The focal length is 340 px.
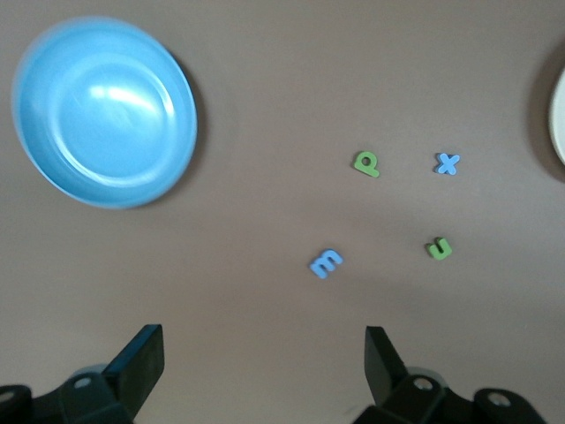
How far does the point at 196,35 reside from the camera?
1.263ft

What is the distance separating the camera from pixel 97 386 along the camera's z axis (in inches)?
4.05

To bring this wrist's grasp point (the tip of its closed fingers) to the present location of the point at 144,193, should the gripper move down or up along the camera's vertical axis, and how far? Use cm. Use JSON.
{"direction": "up", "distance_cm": 8.9}

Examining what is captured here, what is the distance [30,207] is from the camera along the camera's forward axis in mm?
418

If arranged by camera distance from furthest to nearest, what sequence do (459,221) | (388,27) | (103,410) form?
(459,221) > (388,27) > (103,410)

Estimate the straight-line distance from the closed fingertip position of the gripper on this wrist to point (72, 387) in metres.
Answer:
0.08

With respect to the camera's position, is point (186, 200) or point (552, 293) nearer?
point (186, 200)

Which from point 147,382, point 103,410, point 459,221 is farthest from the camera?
point 459,221

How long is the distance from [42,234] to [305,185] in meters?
0.33

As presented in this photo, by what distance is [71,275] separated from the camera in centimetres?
43.5

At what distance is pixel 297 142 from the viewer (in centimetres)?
40.9

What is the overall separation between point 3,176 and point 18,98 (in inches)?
3.99

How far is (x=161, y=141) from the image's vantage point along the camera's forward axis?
399 millimetres

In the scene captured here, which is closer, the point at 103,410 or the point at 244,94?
the point at 103,410

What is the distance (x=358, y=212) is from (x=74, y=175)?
34.4 centimetres

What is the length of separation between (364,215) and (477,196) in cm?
14.4

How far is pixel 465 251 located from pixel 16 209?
56.8cm

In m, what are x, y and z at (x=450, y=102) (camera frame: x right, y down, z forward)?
(0.196, -0.135, 0.404)

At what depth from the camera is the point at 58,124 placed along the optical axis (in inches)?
15.47

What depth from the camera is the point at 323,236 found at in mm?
432

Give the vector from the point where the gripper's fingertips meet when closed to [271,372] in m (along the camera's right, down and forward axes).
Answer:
(-0.009, 0.152, 0.302)

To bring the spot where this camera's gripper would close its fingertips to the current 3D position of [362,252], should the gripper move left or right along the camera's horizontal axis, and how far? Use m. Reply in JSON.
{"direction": "right", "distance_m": 0.109}

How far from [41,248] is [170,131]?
226mm

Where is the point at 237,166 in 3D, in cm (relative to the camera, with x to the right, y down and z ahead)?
(-5.7, -5.9, 41.3)

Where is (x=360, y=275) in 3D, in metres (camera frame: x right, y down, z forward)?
(0.097, 0.077, 0.442)

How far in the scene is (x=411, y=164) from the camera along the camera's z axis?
1.368ft
